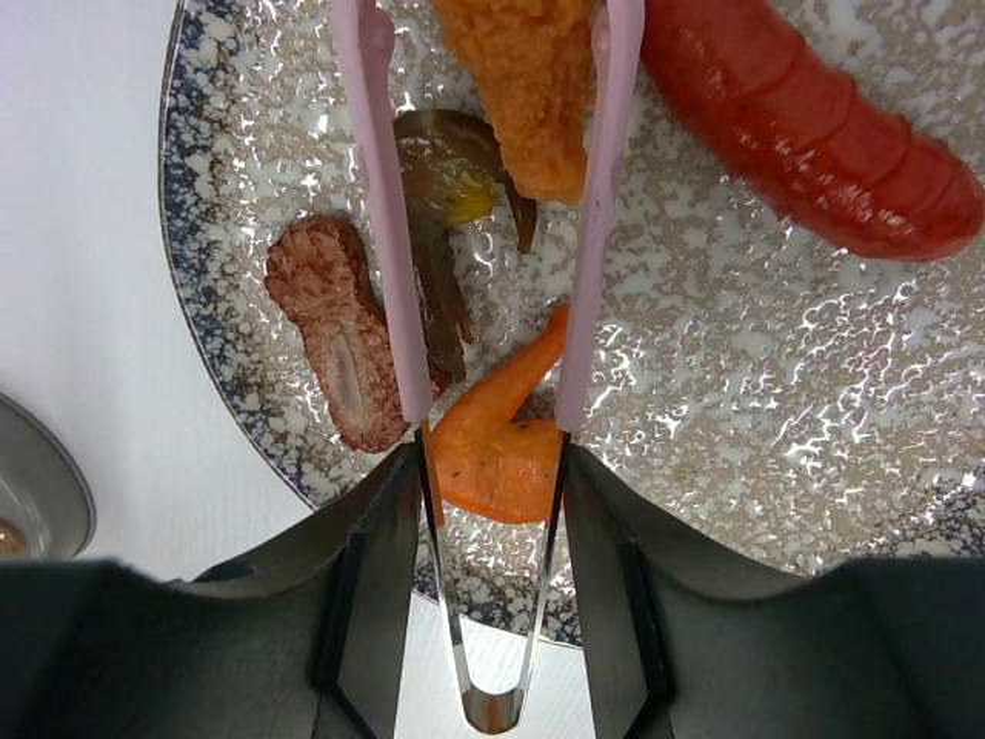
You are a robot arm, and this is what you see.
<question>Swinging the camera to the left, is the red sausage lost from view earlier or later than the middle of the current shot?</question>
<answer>Earlier</answer>
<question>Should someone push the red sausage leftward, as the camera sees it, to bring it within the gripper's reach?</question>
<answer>Yes</answer>
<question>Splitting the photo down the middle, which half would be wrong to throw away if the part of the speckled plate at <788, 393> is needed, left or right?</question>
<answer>Right</answer>
